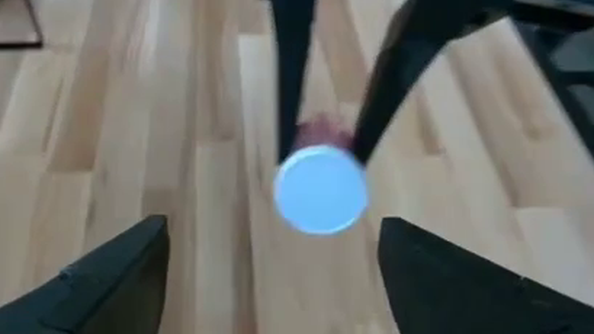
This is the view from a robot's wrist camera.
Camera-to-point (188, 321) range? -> about 32.8cm
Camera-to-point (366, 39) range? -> about 52.4cm
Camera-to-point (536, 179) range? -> about 44.2cm
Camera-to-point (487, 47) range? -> about 53.9cm
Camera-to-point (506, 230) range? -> about 40.7cm
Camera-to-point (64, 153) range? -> about 39.2cm
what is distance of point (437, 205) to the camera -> about 41.2cm
